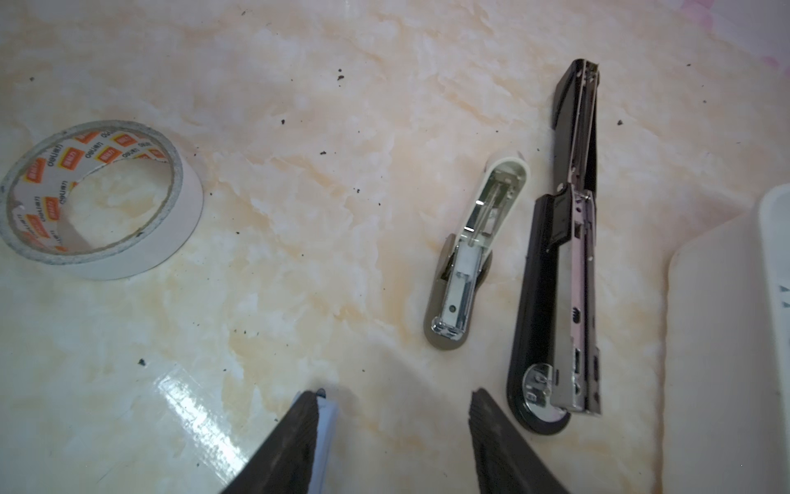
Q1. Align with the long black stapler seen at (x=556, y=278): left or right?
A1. I'd say right.

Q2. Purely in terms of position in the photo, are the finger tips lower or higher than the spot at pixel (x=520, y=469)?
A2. In the photo, the finger tips appear higher than the spot at pixel (x=520, y=469).

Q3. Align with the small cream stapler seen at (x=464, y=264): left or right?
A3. I'd say right.

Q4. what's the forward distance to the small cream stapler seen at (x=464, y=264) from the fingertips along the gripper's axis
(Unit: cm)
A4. 8.4 cm in the pointing direction.

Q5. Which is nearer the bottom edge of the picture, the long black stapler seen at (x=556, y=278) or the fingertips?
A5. The fingertips are nearer the bottom of the picture than the long black stapler seen at (x=556, y=278).

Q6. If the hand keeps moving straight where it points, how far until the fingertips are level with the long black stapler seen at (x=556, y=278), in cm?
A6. Approximately 9.1 cm.

